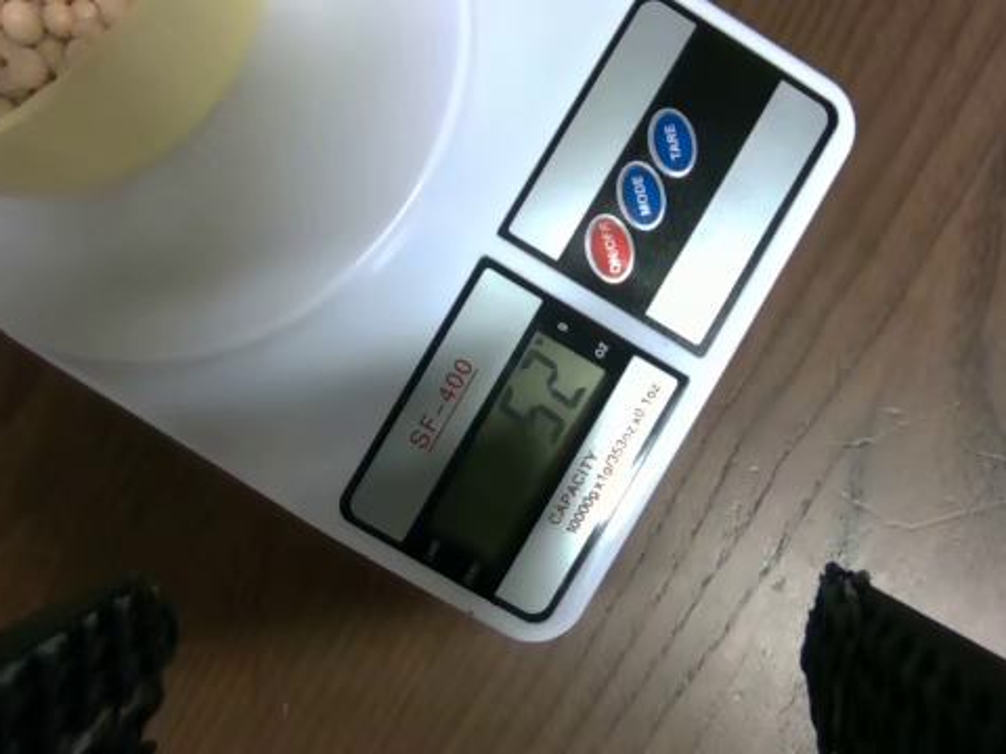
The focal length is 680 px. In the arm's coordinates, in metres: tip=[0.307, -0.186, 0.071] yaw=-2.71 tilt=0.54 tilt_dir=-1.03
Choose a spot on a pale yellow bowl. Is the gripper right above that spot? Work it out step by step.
Pale yellow bowl: at (135, 97)
Spot straight below the gripper: (508, 546)
Error right in the image ≈ -0.063 m
Error up in the image ≈ 0.083 m
Image right, in the arm's axes = (cos(yaw), sin(yaw)) = (cos(-2.71), sin(-2.71)) = (-0.908, -0.418)
Image up, in the arm's axes = (-sin(yaw), cos(yaw)) = (0.418, -0.908)
Move = error right × image right + error up × image up = -0.063 × (-0.908, -0.418) + 0.083 × (0.418, -0.908) = (0.092, -0.049) m
Target = tip + move = (0.307, -0.186) + (0.092, -0.049) = (0.399, -0.235) m
Distance to move = √(0.092² + (-0.049)²) = 0.104 m
Lined up (within 0.02 m)? 0.104 ≥ 0.02, so no
